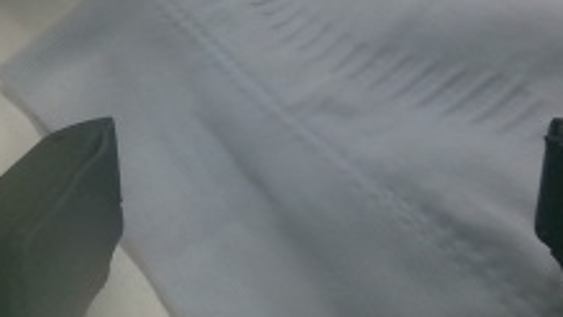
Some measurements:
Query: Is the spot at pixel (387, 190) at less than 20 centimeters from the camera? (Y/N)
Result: Y.
